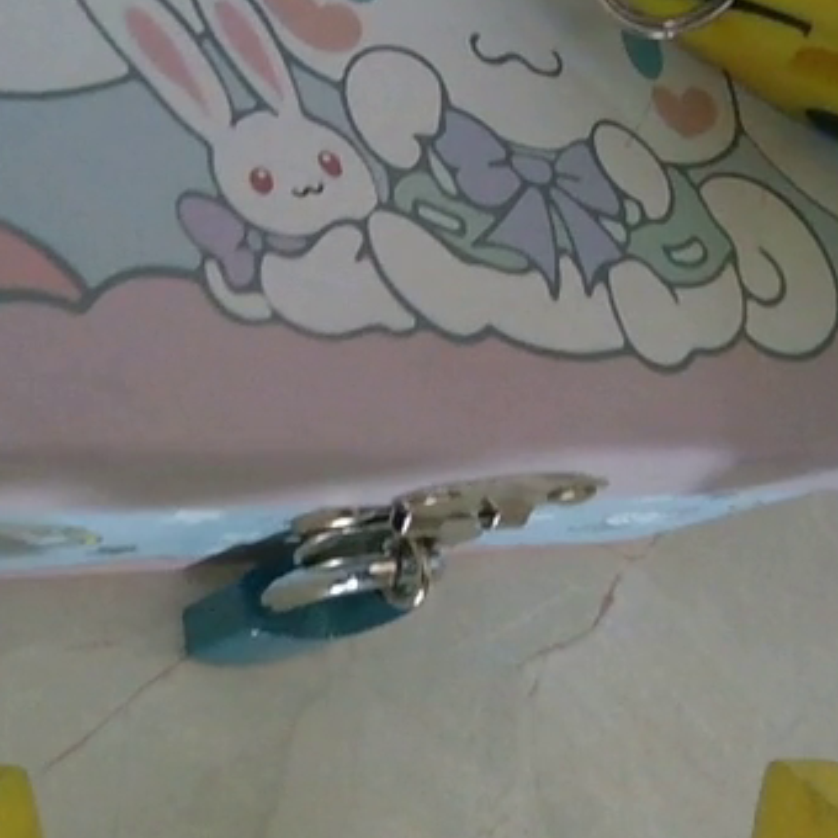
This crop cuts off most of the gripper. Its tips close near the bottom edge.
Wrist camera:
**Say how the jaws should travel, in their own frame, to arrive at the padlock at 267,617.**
0.6 inches to the left, 0.1 inches up and 1.1 inches forward

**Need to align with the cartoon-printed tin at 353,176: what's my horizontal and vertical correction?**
0.1 inches to the left and 2.3 inches up

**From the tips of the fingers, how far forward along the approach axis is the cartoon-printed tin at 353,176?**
approx. 0.5 inches

